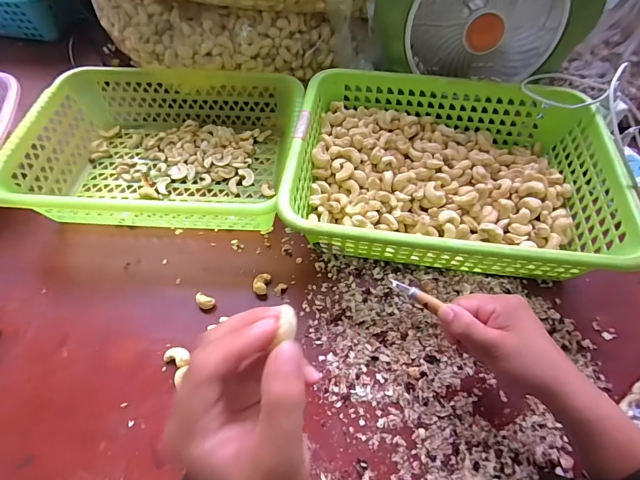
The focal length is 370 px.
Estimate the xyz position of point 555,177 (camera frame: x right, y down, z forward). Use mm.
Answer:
(290, -77, 452)

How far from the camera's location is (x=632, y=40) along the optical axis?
1.712 ft

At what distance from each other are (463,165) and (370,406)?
0.305 meters

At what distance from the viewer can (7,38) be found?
2.273 ft

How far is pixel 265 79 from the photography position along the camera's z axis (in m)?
0.507

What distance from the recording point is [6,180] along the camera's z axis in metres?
0.405

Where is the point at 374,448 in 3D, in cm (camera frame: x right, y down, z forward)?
(4.8, 18.2, 32.6)

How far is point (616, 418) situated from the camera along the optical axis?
0.262 m

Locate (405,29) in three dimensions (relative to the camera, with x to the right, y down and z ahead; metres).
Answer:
(0.108, -0.268, 0.463)

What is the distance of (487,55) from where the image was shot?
479 millimetres

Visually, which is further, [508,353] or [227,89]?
[227,89]

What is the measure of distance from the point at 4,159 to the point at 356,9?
46.6cm

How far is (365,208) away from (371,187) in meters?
0.033

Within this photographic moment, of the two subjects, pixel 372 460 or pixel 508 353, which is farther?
pixel 372 460

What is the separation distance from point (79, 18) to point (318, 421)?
0.771 m

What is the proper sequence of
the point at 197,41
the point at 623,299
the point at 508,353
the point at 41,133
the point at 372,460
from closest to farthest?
the point at 508,353 → the point at 372,460 → the point at 623,299 → the point at 41,133 → the point at 197,41

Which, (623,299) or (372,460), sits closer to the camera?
(372,460)

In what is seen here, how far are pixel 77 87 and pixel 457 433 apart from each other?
0.614 meters

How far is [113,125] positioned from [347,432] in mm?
524

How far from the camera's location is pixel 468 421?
13.31 inches

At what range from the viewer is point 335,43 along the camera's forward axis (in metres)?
0.524

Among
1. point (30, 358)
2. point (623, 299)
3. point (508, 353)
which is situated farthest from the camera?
point (623, 299)

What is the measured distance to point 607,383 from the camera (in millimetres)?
355
